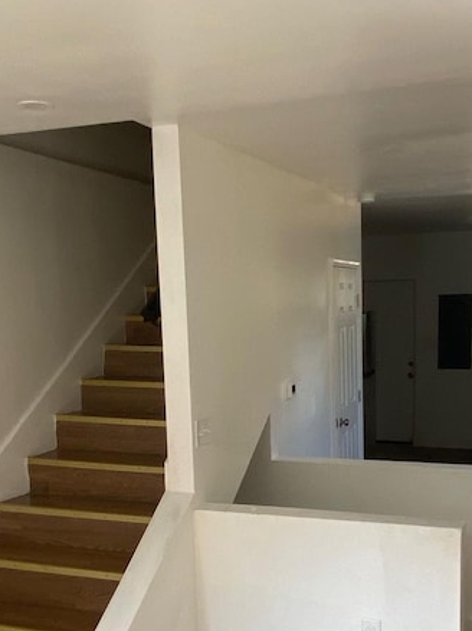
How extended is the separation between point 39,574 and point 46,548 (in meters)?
0.23

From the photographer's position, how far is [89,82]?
2615 mm

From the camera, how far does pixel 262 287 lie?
416cm

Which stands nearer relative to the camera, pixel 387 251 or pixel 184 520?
pixel 184 520

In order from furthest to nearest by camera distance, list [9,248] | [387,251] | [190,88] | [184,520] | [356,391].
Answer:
1. [387,251]
2. [356,391]
3. [9,248]
4. [184,520]
5. [190,88]

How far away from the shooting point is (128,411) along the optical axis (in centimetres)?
429

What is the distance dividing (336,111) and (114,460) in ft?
6.36

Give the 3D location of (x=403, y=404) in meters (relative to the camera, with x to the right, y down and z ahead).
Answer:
(1.93, 1.02, 9.25)

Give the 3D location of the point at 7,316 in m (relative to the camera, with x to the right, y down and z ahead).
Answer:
(-1.09, 0.01, 3.97)

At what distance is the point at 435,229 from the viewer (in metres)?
8.56

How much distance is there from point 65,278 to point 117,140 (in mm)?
973

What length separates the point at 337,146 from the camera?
3830 millimetres

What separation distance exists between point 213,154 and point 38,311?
4.09 feet

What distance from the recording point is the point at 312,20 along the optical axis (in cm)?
205

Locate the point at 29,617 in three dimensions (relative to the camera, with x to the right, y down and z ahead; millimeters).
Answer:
(-848, 1234, 3253)

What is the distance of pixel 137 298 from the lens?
199 inches

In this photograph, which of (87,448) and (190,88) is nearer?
(190,88)

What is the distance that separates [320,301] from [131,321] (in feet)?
3.90

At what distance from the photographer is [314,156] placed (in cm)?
408

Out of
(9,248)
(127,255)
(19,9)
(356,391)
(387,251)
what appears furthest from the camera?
(387,251)

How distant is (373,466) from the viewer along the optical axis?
13.0ft

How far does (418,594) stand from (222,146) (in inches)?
82.1

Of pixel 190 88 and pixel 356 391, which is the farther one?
pixel 356 391
